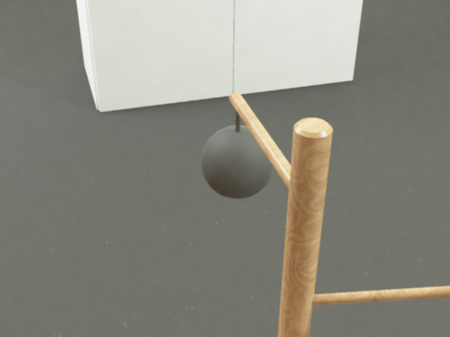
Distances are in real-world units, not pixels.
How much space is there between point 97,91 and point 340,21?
0.474 meters

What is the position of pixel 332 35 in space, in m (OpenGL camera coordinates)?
(0.205, 0.255, -1.187)

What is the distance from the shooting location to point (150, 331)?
68.9 cm

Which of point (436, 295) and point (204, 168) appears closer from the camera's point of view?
point (436, 295)

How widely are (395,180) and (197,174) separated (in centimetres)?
30.4

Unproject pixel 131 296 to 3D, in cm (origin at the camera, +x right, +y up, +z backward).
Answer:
(-11.0, -15.2, -73.5)

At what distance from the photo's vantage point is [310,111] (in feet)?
3.743

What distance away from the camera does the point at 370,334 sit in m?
0.687

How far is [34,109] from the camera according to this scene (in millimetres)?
1140

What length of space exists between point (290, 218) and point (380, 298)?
78 mm

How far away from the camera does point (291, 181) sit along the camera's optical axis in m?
0.338

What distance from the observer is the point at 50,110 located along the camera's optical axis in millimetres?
1138

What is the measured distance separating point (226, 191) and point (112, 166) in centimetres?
55.4

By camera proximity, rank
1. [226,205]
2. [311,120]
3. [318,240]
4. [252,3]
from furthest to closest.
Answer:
1. [252,3]
2. [226,205]
3. [318,240]
4. [311,120]

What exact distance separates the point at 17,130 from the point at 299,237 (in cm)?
83.2

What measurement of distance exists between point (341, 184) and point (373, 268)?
190mm

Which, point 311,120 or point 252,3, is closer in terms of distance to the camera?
point 311,120

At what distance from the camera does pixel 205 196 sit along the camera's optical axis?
0.911 meters

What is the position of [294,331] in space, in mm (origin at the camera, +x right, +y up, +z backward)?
(44, -103, -391)

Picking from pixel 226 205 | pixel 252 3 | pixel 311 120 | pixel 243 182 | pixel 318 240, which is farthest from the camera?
pixel 252 3

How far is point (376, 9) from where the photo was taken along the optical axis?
1.644 meters

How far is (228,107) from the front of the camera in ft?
3.790

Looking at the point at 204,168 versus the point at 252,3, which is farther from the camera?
the point at 252,3
